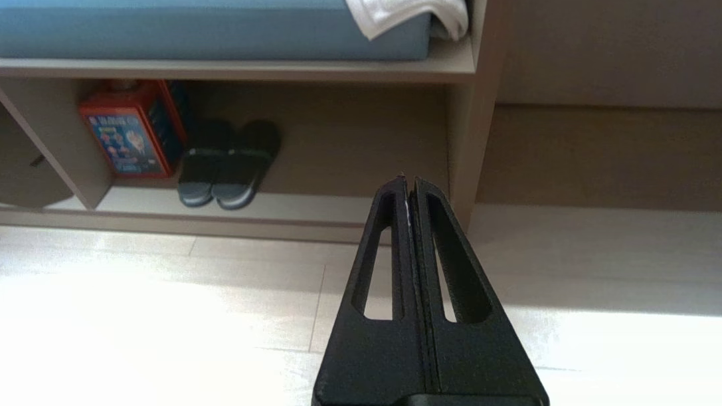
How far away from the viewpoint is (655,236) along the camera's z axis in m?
0.90

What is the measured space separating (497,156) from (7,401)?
3.624 feet

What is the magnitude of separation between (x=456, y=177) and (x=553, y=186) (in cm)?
35.4

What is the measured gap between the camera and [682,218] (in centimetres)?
92.5

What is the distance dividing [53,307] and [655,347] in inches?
45.40

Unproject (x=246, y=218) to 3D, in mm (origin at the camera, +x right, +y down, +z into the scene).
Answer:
(-242, 32, 923)

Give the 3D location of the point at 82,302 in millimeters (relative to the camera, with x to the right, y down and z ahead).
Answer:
(-566, 203, 887)

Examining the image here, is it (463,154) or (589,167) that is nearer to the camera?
(463,154)

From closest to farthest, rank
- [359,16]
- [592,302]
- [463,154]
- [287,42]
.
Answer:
[359,16]
[287,42]
[463,154]
[592,302]

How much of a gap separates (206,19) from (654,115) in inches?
43.60

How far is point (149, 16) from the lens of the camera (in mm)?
647

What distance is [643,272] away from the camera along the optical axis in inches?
33.47

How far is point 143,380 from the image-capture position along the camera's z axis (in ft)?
2.53

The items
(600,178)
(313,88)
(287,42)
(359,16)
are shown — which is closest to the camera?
(359,16)

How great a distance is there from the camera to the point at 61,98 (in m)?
0.86

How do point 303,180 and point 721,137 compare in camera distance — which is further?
point 721,137

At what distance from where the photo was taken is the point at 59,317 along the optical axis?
867 millimetres

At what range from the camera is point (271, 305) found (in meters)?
0.86

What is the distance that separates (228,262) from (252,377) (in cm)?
26.4

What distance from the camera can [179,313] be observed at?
2.816ft

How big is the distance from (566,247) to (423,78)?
509 millimetres

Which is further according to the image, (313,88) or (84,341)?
(313,88)

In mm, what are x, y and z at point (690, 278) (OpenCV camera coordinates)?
(650, 149, 835)
